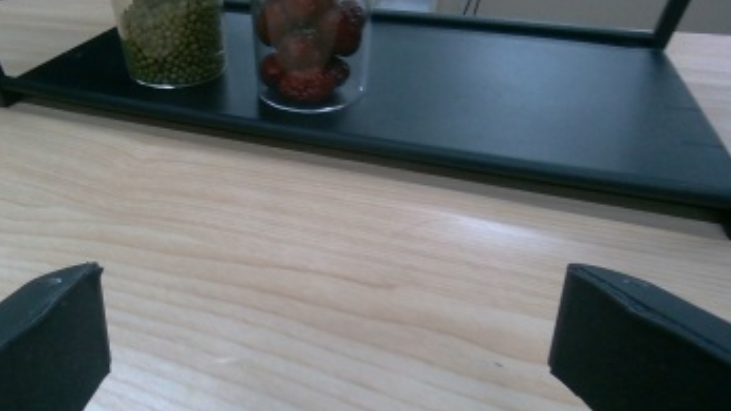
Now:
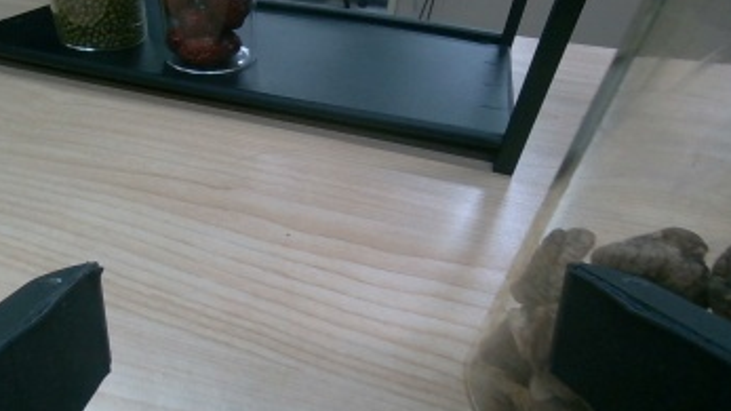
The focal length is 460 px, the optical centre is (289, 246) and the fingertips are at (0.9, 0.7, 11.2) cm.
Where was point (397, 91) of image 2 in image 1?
[549, 124]
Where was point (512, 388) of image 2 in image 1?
out of view
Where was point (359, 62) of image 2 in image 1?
[488, 84]
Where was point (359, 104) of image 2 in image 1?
[515, 147]
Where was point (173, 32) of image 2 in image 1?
[272, 63]
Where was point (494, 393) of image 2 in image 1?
out of view
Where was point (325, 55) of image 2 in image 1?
[448, 78]
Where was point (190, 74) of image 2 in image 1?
[292, 113]
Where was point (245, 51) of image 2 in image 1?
[355, 82]
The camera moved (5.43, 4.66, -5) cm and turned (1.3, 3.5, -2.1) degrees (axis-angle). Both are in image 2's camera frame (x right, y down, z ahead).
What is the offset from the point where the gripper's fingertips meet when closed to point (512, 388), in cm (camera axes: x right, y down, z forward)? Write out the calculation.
In image 1: out of view, so can't triangulate
Estimated depth ≈ 11.8 cm
Right of the camera = (x - centre x) * depth / focal length = (512 - 289) * 11.8 / 460 = 5.7 cm
Down from the camera = (y - centre y) * depth / focal length = (388 - 246) * 11.8 / 460 = 3.6 cm
Offset = (right, down, depth) - fingertips = (5.7, 3.6, 11.8) - (0.9, 0.7, 11.2) = (4.8, 2.9, 0.6) cm
Would the fingertips close on that exact spot? no
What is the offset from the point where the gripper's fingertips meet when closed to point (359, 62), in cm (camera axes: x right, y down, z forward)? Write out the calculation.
In image 1: (488, 84)
Lens distortion: small
Without the rotation = (488, 84) rotated by (-1.3, -3.5, 2.1) degrees = (460, 106)
Parallax in x = 460 - 359 = 101 px
Pixels from centre = 460 - 289 = 171 px
Depth = (focal length * move right - pixels from centre * move ahead) / parallax = (460 * 5.43 - 171 * (-5)) / 101 = (2497.8 - (-855)) / 101 = 3352.8 / 101 = 33.2 cm
Right of the camera = (x - centre x) * depth / focal length = (359 - 289) * 33.2 / 460 = 5.1 cm
Down from the camera = (y - centre y) * depth / focal length = (62 - 246) * 33.2 / 460 = -13.3 cm
Offset = (right, down, depth) - fingertips = (5.1, -13.3, 33.2) - (0.9, 0.7, 11.2) = (4.2, -14.0, 22.0) cm
Would the fingertips close on that exact spot? no
